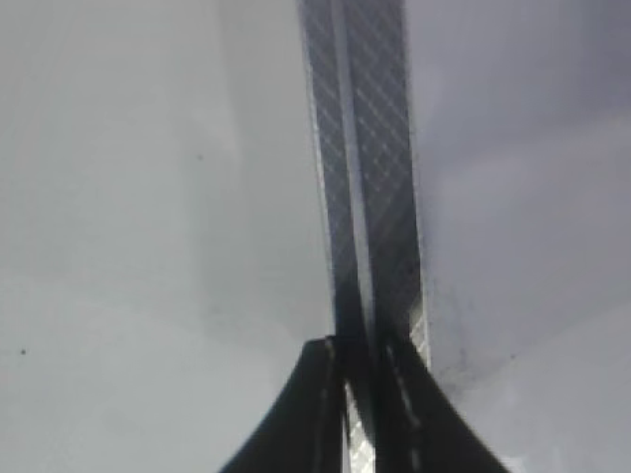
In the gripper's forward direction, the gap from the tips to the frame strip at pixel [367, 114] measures 0.018 meters.
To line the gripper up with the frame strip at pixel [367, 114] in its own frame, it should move 0.001 meters right and 0.050 meters up.
